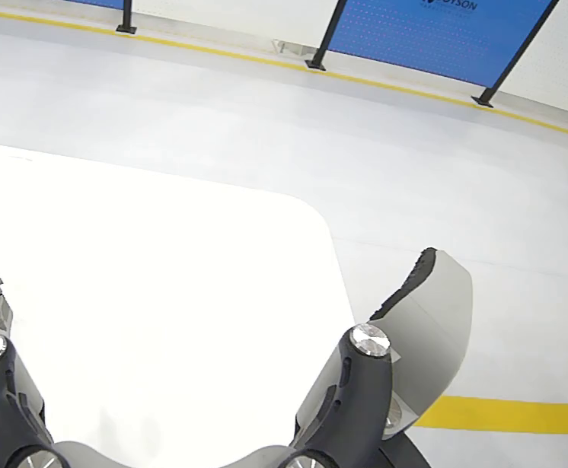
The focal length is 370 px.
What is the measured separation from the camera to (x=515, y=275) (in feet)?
5.804

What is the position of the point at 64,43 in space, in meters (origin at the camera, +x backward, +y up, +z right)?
(-1.966, 1.158, -1.322)

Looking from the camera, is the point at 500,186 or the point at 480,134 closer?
the point at 500,186

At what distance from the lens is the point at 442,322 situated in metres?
0.099

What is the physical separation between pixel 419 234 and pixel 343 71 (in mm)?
1600

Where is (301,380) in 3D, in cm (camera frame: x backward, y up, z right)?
(-30.0, -11.9, 1.1)

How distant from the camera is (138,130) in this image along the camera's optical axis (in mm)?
1578

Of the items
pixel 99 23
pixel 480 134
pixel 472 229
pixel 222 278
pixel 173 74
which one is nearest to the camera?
pixel 222 278

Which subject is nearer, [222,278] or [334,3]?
[222,278]

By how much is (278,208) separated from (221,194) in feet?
0.223

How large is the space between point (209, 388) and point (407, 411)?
207 mm

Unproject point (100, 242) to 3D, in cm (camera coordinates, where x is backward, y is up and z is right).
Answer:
(-32.2, -1.1, -17.7)

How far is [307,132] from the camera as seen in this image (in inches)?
79.69

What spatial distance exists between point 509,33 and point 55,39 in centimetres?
305.9

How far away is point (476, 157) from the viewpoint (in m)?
2.451

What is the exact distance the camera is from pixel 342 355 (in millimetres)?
89

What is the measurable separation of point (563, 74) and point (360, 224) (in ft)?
8.465

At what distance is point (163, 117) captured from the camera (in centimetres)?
171.5

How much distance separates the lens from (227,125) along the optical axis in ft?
6.021

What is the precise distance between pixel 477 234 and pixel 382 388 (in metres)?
1.965

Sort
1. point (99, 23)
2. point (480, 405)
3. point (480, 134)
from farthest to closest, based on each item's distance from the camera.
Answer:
point (480, 134), point (99, 23), point (480, 405)

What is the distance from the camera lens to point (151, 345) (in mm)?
273

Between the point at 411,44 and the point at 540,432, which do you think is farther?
the point at 411,44
